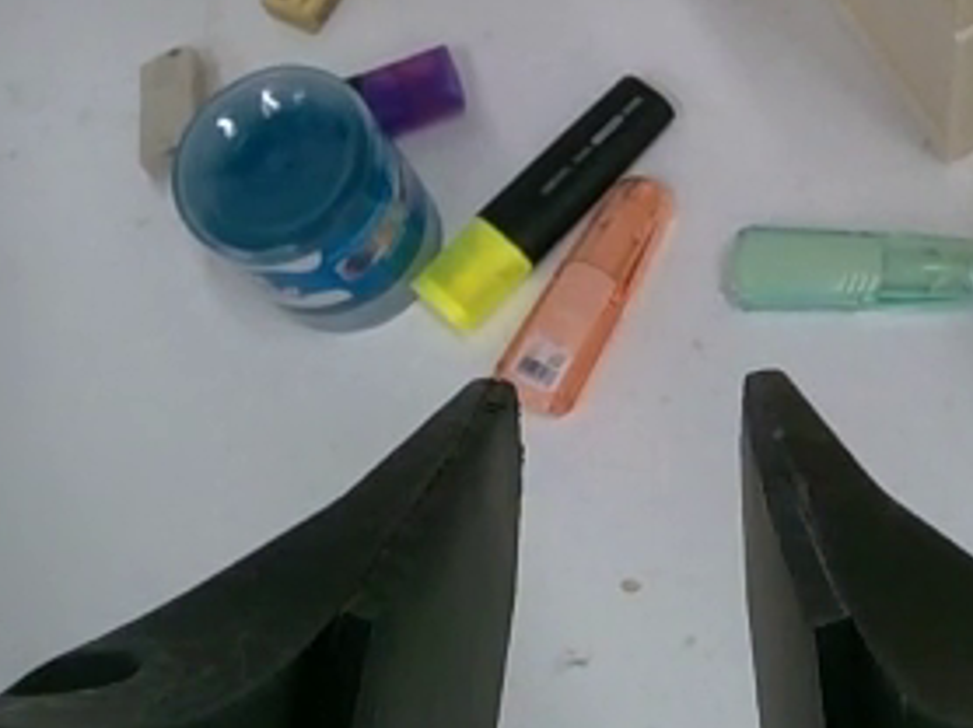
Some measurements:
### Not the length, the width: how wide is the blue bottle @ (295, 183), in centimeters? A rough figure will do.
6 cm

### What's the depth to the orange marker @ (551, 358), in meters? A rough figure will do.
0.44 m

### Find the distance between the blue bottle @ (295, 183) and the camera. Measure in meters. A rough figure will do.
0.41 m

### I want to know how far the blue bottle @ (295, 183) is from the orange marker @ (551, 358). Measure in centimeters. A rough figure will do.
9 cm

